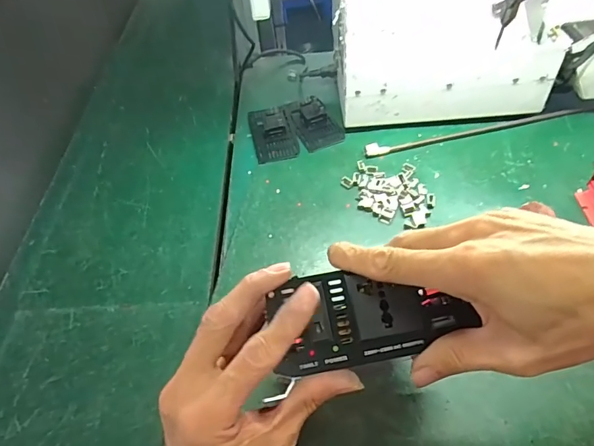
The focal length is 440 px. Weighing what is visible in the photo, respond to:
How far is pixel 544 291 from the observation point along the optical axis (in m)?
0.207

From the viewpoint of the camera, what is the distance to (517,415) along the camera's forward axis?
43.0 cm

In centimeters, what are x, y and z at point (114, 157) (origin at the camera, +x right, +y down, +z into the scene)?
(-30.8, -11.1, 73.9)

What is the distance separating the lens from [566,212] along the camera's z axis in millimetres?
602

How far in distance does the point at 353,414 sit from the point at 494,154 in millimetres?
452

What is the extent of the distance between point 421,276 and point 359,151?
47.5 centimetres

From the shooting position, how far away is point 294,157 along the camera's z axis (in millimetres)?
701

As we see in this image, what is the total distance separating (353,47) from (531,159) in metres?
0.316

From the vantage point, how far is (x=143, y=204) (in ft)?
2.184

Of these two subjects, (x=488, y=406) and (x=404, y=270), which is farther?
(x=488, y=406)

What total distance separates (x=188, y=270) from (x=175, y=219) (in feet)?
0.311

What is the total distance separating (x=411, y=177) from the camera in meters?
0.646

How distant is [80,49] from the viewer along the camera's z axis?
42.34 inches

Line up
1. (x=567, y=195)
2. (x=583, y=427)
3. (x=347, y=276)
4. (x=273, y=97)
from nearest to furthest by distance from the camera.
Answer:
(x=347, y=276) → (x=583, y=427) → (x=567, y=195) → (x=273, y=97)

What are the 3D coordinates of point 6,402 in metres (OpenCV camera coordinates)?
(-0.321, 0.197, 0.483)

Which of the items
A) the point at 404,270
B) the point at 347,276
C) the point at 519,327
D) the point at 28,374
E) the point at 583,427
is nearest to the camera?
the point at 519,327

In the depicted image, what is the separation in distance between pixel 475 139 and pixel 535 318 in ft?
1.789

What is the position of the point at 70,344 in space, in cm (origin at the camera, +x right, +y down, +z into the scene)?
(-27.2, 14.5, 52.5)

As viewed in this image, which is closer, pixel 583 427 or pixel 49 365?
pixel 583 427

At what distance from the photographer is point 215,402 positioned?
0.229 meters

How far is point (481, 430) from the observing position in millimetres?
427

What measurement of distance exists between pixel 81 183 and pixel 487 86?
0.653m

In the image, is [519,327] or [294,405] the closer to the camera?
[519,327]
